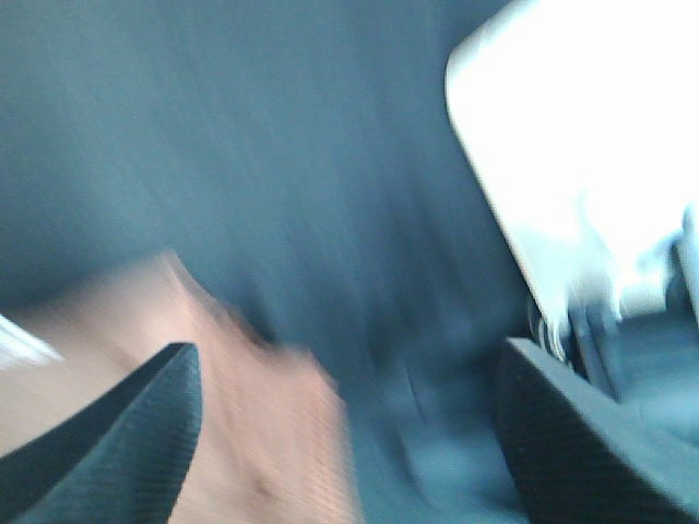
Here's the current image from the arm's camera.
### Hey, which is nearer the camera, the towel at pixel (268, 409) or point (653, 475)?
The closer one is point (653, 475).

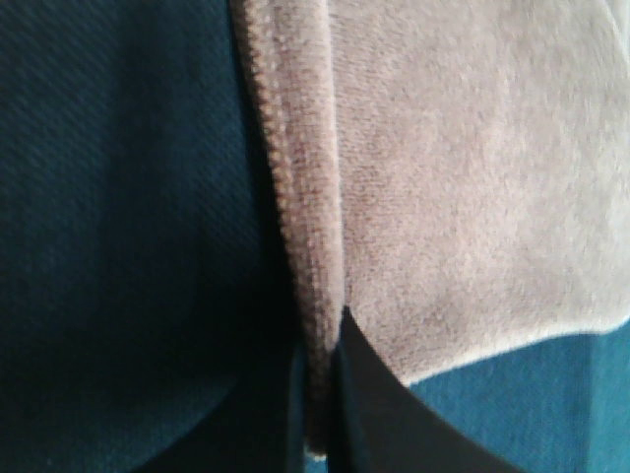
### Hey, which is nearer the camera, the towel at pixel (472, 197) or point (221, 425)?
The closer one is point (221, 425).

